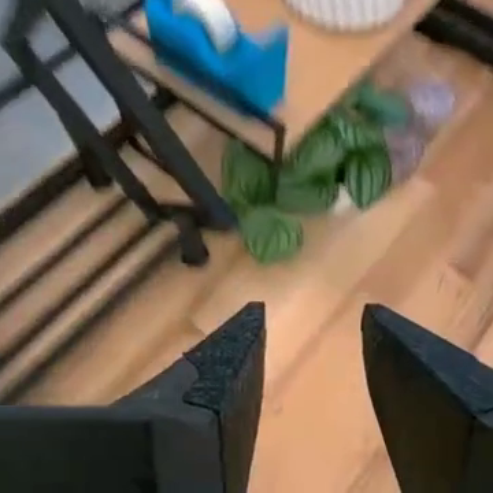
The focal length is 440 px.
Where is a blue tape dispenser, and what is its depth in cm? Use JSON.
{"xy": [230, 62], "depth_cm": 31.8}
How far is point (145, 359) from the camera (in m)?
0.419
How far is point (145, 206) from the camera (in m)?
0.438
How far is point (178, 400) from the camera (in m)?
0.062
